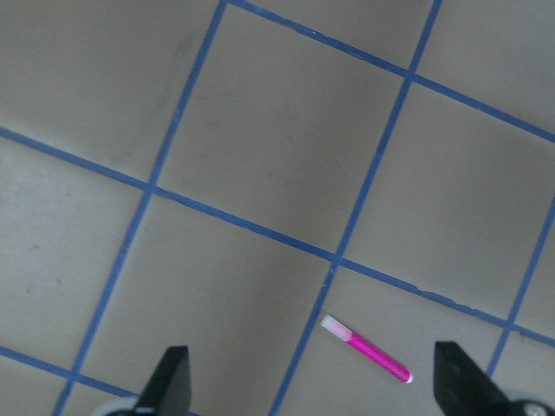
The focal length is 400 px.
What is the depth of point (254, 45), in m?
0.471
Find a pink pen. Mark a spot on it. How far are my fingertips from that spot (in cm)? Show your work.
Where the fingertips would meet: pixel (308, 353), depth ~ 16.0 cm
Pink pen: pixel (330, 324), depth ~ 48.8 cm
Forward = object depth - fingertip depth = 48.8 - 16.0 = 32.8 cm
Right of the fingertips ~ 5.1 cm
Down from the fingertips ~ 8.4 cm
Straight-line distance = sqrt(forward**2 + right**2 + down**2) = sqrt(32.8**2 + 5.1**2 + 8.4**2) = 34.2 cm
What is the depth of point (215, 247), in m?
0.478
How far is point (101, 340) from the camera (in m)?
0.473
